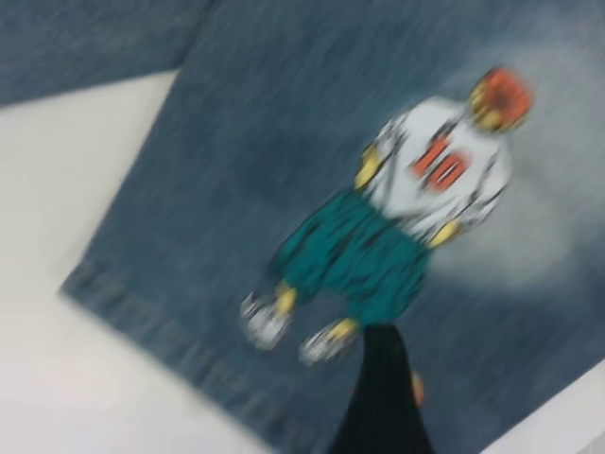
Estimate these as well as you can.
point-to-point distance the point at (200, 92)–the point at (86, 160) (inches) = 2.6
the point at (80, 241) distance to camera (inches) = 11.0
the point at (460, 91) z-depth (inches) = 9.9
the point at (338, 355) camera distance (inches) = 10.4
estimated depth of the point at (154, 184) (inches) = 10.5
